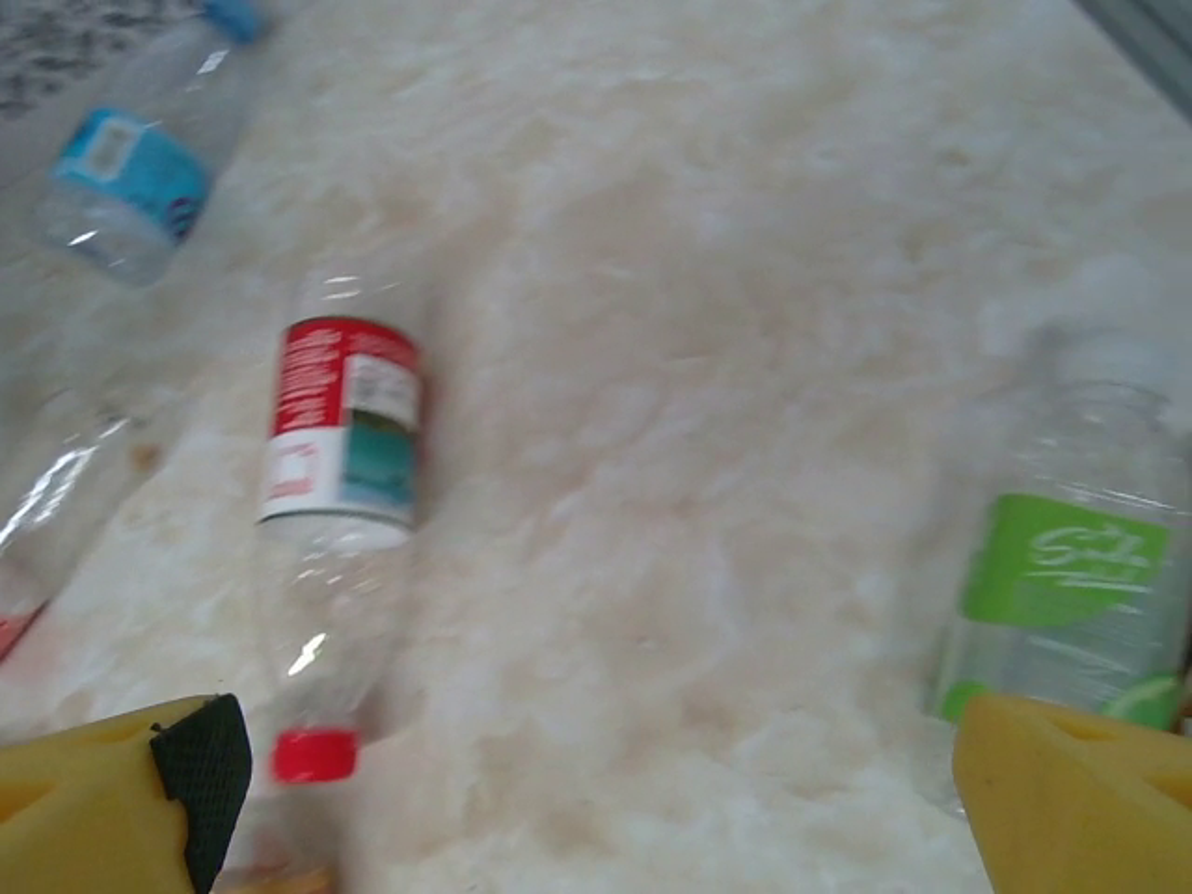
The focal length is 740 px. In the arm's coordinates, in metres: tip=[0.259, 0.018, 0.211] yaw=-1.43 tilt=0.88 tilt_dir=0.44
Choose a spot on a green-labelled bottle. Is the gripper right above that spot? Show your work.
Green-labelled bottle: at (1060, 578)
Spot straight below the gripper: (777, 740)
Error right in the image: about 0.089 m
Error up in the image: about 0.042 m
Image right, in the arm's axes = (cos(yaw), sin(yaw)) = (cos(-1.43), sin(-1.43)) = (0.140, -0.990)
Image up, in the arm's axes = (-sin(yaw), cos(yaw)) = (0.990, 0.140)
Move = error right * image right + error up * image up = 0.089 * (0.140, -0.990) + 0.042 * (0.990, 0.140) = (0.054, -0.082) m
Goal = tip + move = (0.259, 0.018) + (0.054, -0.082) = (0.313, -0.064) m
Distance to move = sqrt(0.054^2 + (-0.082)^2) = 0.098 m
Lined up (within 0.02 m)? 0.098 >= 0.02, so no
